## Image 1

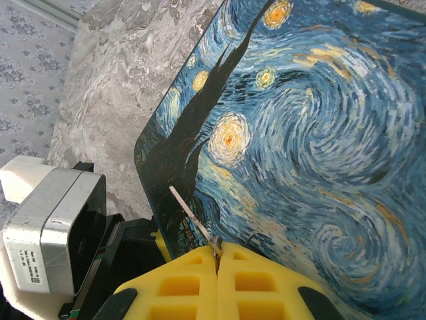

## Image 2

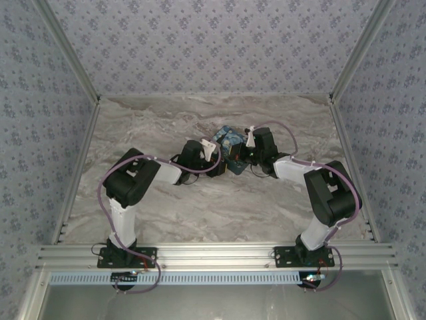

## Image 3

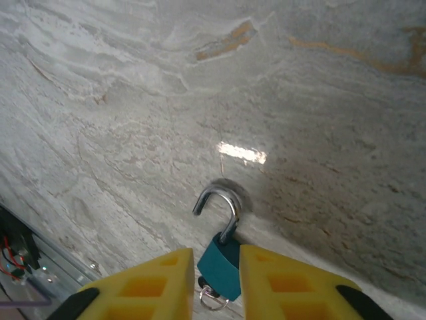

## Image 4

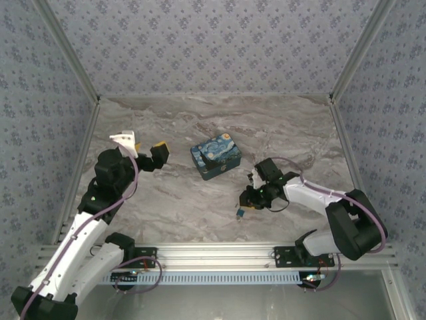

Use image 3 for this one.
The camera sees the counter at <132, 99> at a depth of 0.121 meters.
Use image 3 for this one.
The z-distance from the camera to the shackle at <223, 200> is 0.112 meters.
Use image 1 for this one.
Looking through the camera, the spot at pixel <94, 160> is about 0.395 meters away.
